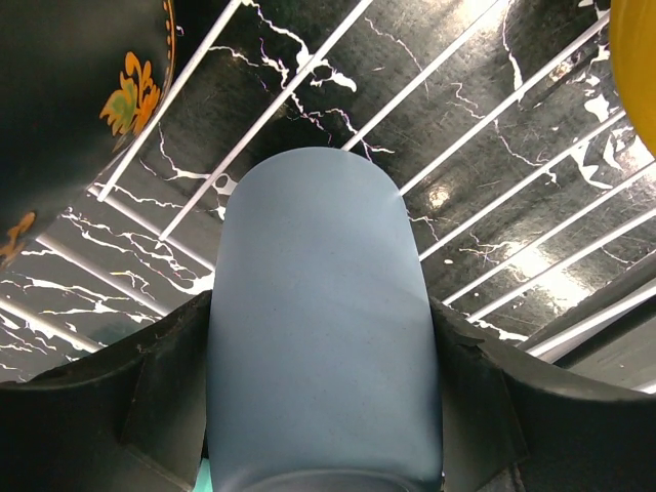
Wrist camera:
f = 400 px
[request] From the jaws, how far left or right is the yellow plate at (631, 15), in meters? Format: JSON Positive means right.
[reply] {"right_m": 0.085}
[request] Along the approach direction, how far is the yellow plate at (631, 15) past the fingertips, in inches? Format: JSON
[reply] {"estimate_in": 1.5}
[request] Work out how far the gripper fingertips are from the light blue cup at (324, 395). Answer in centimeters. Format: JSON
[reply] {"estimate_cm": 5.7}
